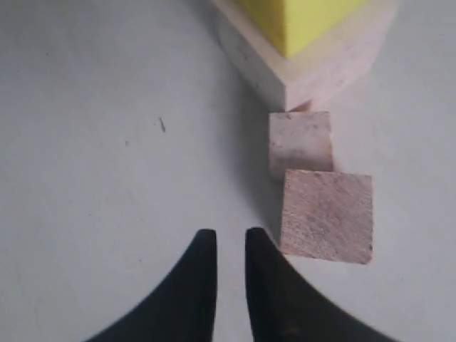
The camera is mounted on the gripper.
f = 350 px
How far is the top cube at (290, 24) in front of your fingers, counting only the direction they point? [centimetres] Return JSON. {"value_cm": 7.2}
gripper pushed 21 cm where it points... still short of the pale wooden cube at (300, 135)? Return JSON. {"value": false}
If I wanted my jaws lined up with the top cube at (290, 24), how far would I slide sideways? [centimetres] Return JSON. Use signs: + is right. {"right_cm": 2.8}
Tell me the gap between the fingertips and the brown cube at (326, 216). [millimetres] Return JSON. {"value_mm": 94}
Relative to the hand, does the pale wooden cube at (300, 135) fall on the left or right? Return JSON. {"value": "right"}
